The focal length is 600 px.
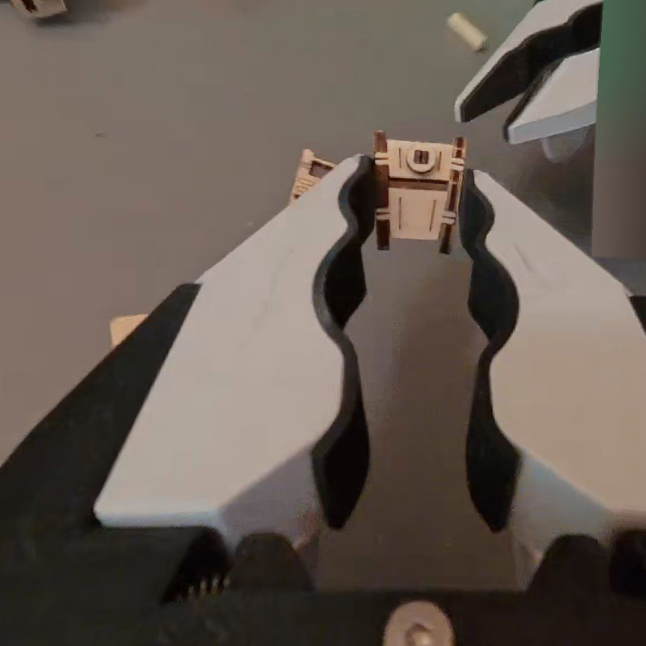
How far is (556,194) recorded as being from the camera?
10.88 inches

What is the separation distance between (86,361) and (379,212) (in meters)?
0.097

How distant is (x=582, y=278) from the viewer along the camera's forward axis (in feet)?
0.299

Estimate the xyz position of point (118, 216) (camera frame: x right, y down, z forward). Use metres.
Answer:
(-0.065, -0.038, 0.212)

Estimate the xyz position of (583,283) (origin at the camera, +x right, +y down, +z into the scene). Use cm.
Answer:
(4.2, -0.7, 9.1)

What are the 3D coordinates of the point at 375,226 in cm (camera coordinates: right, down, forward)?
(1.3, -2.4, 14.0)

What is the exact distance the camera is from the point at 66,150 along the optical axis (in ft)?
0.719

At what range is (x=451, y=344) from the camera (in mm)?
218

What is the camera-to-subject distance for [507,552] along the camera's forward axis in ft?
0.610

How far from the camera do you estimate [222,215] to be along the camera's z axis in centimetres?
22.2

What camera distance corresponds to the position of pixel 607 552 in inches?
2.52

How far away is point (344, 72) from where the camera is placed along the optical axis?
28.2cm

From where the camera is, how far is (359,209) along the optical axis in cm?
11.2
